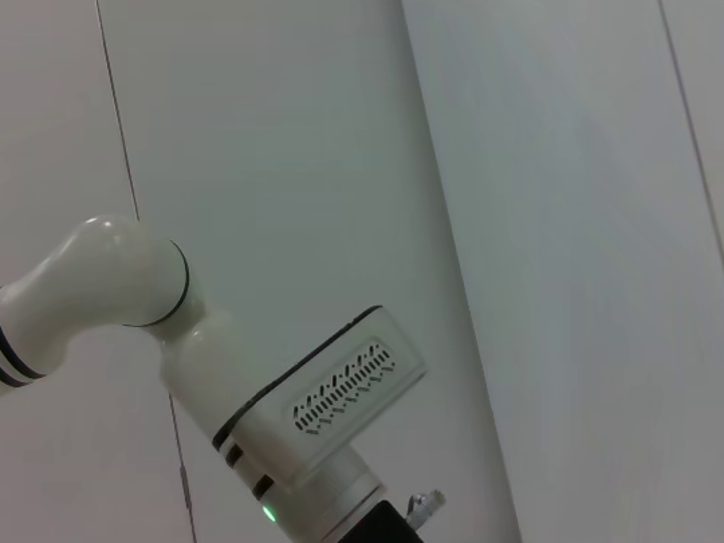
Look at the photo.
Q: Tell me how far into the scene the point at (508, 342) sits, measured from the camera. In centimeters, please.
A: ~90.6 centimeters.
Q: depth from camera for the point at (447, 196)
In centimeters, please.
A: ~98.4 centimeters.
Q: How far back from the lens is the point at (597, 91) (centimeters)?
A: ~72.4 centimeters.
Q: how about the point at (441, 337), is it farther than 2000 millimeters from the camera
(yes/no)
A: No.
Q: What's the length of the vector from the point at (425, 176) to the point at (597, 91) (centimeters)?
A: ~31.3 centimeters.
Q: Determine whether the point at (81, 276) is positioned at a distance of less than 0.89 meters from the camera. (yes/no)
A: Yes.
